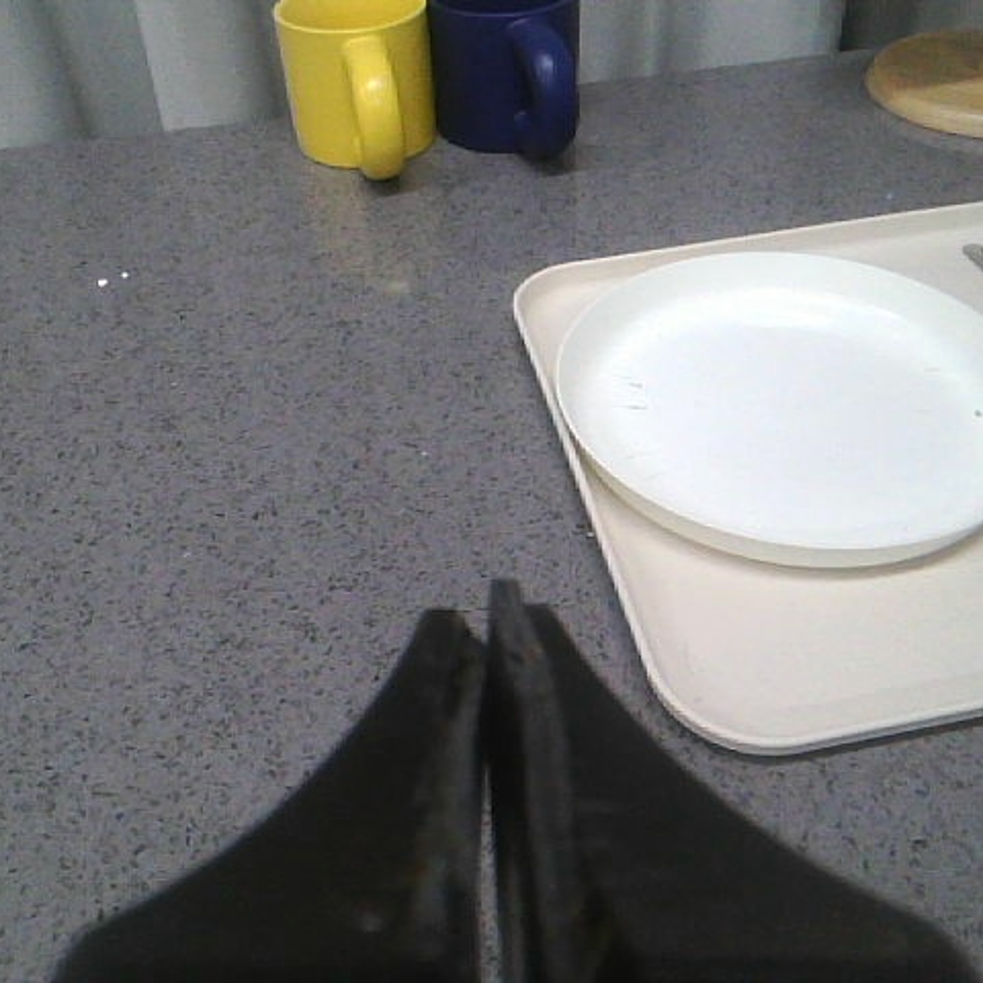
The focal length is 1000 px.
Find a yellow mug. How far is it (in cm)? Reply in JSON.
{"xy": [355, 56], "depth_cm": 53.7}
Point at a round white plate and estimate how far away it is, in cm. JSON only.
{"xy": [801, 410], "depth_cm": 40.5}
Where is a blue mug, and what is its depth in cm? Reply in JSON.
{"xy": [502, 52], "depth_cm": 55.7}
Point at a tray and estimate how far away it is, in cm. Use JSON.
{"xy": [775, 660], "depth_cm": 31.8}
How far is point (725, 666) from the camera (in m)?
0.317
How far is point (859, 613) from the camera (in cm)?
33.0
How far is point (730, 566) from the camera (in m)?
0.347
